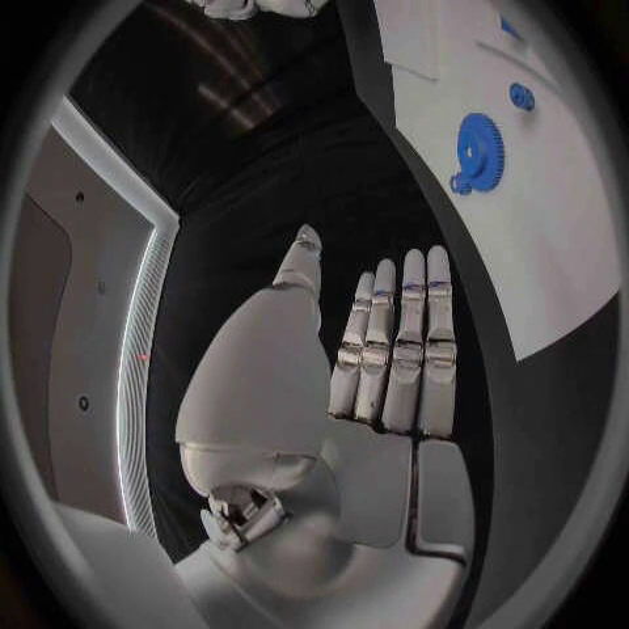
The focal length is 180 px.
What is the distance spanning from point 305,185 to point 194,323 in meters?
0.884

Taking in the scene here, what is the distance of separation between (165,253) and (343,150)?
1558 mm

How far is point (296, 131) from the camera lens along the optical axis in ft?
3.443

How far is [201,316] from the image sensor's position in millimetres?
879

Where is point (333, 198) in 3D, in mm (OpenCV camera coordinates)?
(83, -454, 794)

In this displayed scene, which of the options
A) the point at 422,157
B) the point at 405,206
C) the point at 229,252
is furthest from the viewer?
the point at 229,252

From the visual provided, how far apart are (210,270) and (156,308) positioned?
66.5 centimetres

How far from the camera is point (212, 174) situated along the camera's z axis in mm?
1247

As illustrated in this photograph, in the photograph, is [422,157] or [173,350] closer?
[422,157]

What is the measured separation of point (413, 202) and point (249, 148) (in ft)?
4.318

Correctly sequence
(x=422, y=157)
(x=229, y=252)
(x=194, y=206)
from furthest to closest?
(x=194, y=206)
(x=229, y=252)
(x=422, y=157)

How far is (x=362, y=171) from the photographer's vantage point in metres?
0.789

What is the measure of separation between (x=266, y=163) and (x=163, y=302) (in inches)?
45.66

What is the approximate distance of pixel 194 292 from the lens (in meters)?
0.955

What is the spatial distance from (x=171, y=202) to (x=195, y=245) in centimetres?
72.4

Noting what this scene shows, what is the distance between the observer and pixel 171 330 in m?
0.959

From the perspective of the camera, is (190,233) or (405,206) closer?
(405,206)

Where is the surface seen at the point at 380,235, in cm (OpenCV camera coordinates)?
(26.0, -26.0, 66.7)

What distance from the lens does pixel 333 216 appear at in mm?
764

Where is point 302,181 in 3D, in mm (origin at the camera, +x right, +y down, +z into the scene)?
(-81, -607, 901)

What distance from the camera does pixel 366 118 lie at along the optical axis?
0.907 m

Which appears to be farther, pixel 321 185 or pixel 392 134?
pixel 321 185

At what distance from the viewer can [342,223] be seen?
2.423 ft
